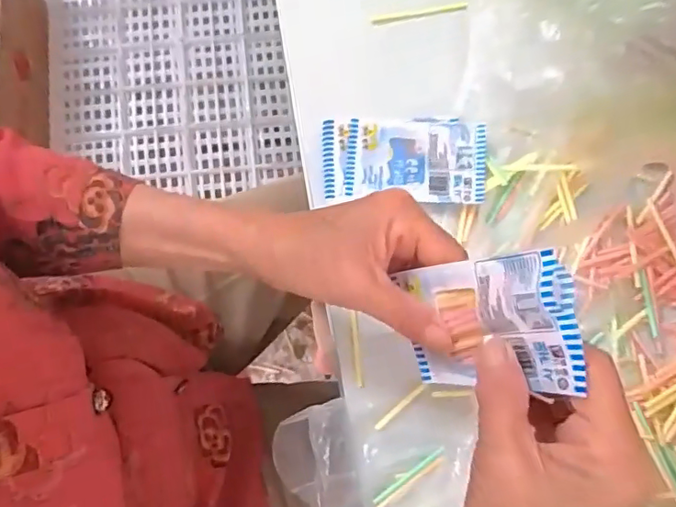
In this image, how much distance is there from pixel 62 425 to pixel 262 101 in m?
0.637

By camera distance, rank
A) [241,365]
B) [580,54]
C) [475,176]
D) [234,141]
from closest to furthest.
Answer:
1. [580,54]
2. [475,176]
3. [241,365]
4. [234,141]

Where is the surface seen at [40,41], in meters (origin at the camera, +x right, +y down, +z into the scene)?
(-0.449, -0.319, 0.790)

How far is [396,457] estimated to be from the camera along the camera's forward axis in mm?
395

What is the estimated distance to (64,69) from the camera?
0.800 meters

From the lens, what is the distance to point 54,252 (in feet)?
1.057

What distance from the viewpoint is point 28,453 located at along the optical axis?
0.242 metres

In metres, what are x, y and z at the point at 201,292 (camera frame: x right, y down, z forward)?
(-0.135, 0.039, 0.525)

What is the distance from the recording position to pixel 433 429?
0.398 meters

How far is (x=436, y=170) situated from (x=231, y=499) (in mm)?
325

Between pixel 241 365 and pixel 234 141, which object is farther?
pixel 234 141

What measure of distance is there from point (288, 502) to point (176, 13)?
2.359ft

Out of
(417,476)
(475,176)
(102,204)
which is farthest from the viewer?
(475,176)

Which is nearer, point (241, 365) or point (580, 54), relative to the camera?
point (580, 54)

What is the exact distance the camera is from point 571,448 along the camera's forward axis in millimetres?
228

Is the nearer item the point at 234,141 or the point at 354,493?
the point at 354,493

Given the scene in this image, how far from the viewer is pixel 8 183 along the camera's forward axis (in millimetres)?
302

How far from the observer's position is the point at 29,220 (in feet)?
1.003

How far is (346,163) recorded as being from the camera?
1.429ft

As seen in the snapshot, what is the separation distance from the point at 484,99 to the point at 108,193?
294mm

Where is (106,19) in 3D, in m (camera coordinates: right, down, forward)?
(-0.358, -0.359, 0.816)

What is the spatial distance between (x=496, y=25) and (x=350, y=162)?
139mm

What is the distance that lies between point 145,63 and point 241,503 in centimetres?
65.0
